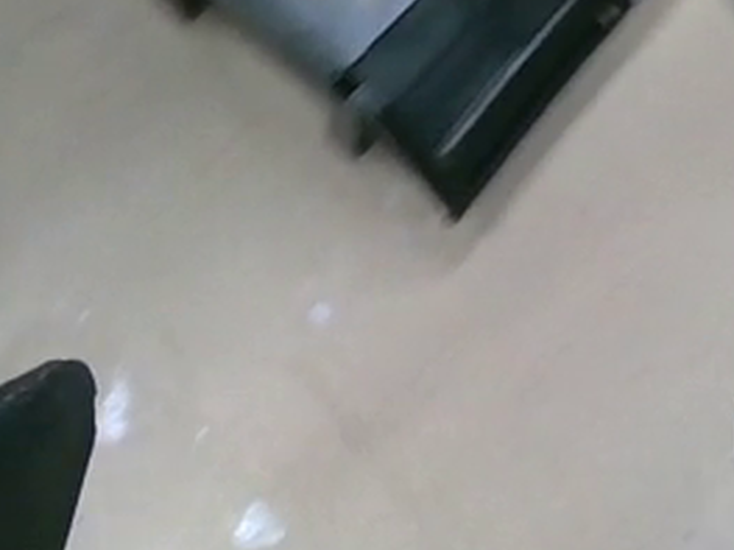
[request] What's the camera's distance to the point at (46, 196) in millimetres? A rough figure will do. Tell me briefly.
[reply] 444 millimeters.
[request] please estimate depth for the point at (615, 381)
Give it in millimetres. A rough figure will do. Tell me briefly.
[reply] That's 434 millimeters.
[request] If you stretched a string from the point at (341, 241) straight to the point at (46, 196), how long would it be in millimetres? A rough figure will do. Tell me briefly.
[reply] They're about 118 millimeters apart.
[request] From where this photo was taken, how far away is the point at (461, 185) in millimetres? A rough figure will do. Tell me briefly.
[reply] 406 millimeters from the camera.
